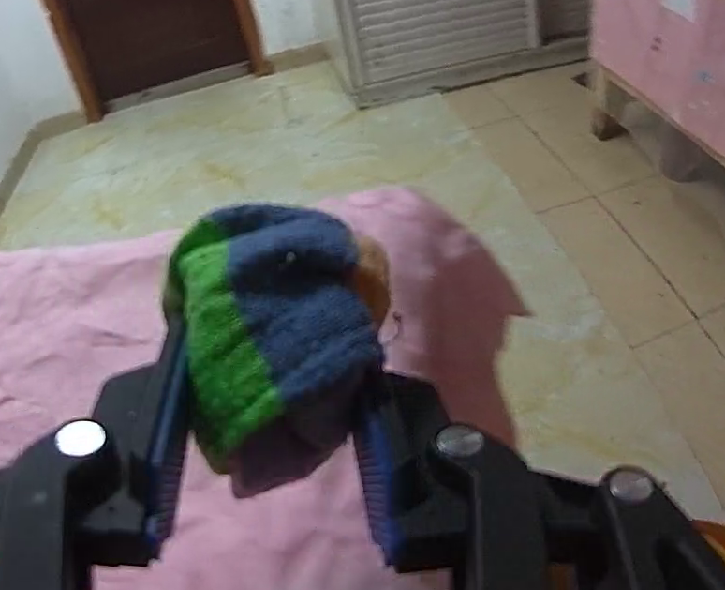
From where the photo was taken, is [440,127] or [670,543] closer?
[670,543]

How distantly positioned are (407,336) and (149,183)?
6.142 feet

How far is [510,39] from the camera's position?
201.5 cm

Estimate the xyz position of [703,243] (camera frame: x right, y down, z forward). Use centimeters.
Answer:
(89.1, -9.1, 130.4)

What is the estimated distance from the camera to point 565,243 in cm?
140.7

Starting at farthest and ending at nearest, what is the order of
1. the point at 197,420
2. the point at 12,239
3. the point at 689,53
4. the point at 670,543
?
the point at 12,239
the point at 689,53
the point at 197,420
the point at 670,543

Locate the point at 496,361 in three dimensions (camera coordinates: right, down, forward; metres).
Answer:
(0.094, 0.048, 0.394)

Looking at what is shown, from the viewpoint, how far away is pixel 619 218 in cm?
143.4

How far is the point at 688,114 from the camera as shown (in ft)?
3.957

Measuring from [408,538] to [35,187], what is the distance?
243.1 centimetres

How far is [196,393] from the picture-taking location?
96mm

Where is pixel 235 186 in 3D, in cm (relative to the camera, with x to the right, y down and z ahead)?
(-41.3, -35.3, 182.9)

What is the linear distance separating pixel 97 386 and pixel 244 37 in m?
2.435

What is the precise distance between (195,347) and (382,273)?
0.038m

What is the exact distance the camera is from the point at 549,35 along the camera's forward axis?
2.072 meters

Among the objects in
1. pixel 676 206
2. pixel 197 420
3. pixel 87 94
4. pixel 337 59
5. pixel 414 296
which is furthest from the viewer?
pixel 87 94

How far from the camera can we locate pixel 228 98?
233.5cm

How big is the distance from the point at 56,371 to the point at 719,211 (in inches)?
58.59

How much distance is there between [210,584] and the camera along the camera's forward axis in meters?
0.192

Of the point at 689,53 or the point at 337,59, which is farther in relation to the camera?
the point at 337,59

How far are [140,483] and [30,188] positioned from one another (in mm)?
2429

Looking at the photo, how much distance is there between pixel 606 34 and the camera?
1.421 m

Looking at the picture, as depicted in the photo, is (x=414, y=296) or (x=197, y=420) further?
(x=414, y=296)
